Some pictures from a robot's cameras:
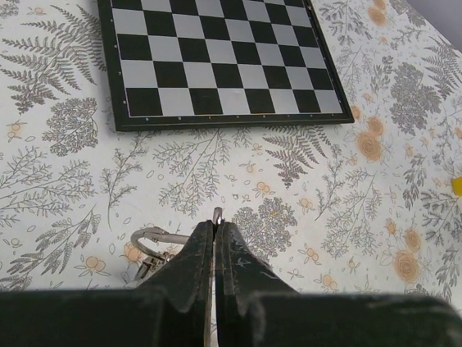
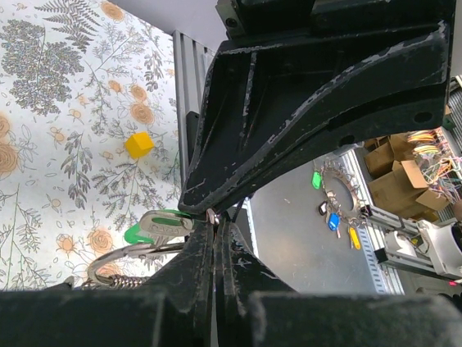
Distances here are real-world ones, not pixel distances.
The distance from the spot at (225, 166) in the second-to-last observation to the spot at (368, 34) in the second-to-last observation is fifteen inches.
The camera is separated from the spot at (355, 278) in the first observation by seventeen inches.
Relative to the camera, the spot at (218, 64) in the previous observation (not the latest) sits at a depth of seventeen inches.
